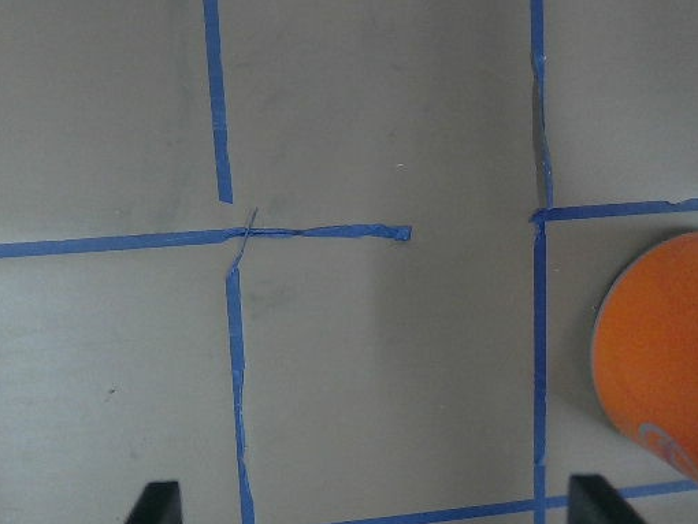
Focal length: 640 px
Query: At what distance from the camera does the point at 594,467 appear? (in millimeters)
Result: Approximately 532 millimeters.
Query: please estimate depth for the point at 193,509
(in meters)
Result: Approximately 0.482 meters.
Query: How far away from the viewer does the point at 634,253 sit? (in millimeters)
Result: 512 millimeters from the camera.
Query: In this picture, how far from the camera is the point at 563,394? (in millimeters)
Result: It's about 519 millimeters away.
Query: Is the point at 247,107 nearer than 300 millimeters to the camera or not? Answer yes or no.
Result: no
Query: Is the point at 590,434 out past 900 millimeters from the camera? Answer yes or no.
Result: no
